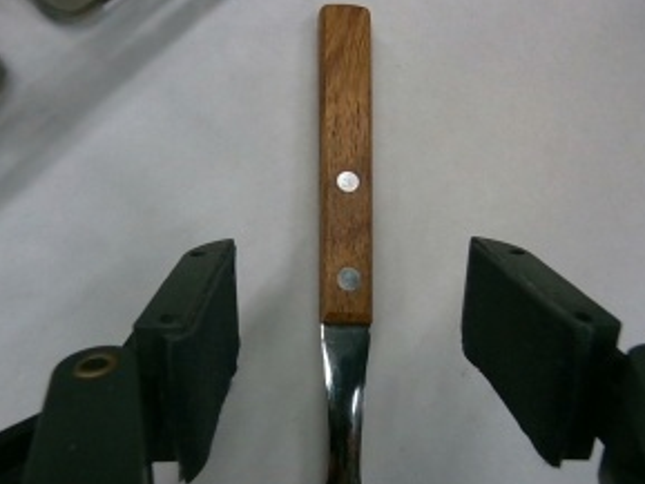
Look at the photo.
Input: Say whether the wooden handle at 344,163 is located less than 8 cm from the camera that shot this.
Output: No
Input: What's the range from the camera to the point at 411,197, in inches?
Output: ~5.7 in
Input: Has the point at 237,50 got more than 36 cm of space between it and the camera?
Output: No
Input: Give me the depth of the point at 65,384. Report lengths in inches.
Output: ~2.4 in
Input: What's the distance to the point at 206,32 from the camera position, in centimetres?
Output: ~15.0 cm
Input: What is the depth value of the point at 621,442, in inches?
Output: ~2.5 in
